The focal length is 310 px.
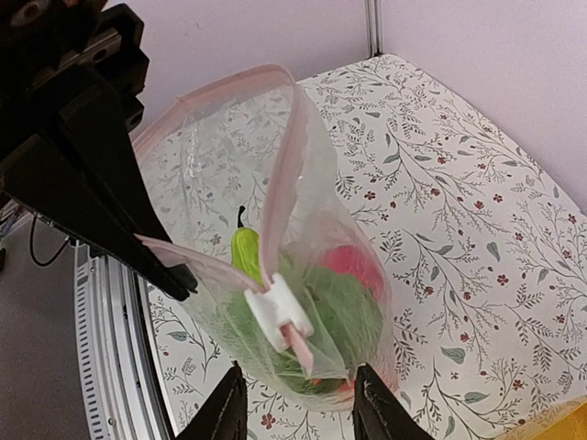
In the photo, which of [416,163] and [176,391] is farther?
[416,163]

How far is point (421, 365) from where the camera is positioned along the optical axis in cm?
31.9

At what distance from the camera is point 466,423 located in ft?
0.870

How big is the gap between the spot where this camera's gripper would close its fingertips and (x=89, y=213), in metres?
0.084

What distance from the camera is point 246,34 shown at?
628 millimetres

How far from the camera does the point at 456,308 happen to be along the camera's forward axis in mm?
348

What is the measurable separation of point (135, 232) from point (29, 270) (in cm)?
70.0

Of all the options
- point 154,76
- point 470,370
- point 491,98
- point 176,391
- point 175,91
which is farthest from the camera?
point 175,91

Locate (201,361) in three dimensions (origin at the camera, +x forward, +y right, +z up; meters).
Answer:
(0.369, -0.123, -0.188)

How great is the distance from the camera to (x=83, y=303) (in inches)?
17.66

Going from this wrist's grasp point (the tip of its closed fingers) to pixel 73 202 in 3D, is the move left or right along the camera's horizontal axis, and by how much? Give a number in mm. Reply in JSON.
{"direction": "left", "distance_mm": 67}

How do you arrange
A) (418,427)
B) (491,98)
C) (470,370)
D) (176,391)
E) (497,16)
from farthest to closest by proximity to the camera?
(491,98) > (497,16) > (176,391) > (470,370) > (418,427)

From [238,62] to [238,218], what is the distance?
416 millimetres

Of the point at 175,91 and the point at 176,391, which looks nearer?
the point at 176,391

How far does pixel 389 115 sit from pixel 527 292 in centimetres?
41.3

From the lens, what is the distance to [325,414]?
30.8 centimetres

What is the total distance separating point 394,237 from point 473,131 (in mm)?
295

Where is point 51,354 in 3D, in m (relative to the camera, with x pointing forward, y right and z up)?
(0.397, -0.427, -0.239)

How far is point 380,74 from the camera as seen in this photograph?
26.57 inches

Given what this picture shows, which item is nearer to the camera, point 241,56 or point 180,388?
point 180,388

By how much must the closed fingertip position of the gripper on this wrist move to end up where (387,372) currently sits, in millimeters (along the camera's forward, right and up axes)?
(223, 104, -123)

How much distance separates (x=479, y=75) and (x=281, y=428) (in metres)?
0.681

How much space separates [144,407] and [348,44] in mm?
902

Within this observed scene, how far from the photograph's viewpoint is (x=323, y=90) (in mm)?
669

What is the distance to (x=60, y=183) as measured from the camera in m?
0.073

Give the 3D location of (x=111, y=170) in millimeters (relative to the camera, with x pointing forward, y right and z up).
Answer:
(84, -56, 15)

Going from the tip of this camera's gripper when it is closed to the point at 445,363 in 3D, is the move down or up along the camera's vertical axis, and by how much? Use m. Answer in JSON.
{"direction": "down", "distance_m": 0.119}
